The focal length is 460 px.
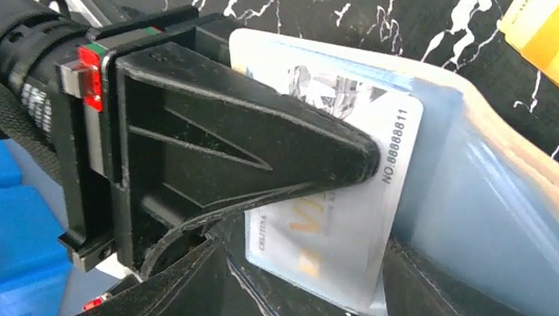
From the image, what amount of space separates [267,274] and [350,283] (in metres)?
0.23

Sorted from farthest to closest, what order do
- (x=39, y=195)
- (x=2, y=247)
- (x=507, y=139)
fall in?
(x=39, y=195)
(x=2, y=247)
(x=507, y=139)

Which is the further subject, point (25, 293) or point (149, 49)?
point (25, 293)

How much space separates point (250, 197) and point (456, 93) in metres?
0.08

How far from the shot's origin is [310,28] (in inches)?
12.66

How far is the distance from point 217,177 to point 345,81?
0.06 metres

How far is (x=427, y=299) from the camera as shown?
91mm

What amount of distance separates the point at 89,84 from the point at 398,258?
0.358 feet

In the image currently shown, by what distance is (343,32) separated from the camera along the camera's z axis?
0.30 m

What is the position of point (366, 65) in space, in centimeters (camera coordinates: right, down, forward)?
(2.4, -2.5, 12.6)

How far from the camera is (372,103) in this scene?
127 mm

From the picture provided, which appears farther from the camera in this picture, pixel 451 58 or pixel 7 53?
pixel 451 58

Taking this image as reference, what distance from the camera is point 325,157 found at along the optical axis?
13.4 centimetres

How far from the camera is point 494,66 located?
246 mm

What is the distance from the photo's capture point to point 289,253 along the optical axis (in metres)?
0.17

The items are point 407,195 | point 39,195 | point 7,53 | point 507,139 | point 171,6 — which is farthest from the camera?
point 39,195

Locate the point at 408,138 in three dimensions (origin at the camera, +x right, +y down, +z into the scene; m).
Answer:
(0.036, -0.005, 0.124)

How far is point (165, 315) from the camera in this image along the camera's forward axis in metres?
0.09

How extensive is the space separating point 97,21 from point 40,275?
1.014 ft

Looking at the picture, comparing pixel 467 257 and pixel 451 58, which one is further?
pixel 451 58

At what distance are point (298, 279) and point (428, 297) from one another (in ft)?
0.29

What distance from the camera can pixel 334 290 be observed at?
0.541 feet

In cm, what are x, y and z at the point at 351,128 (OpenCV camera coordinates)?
(2.1, -0.8, 13.1)
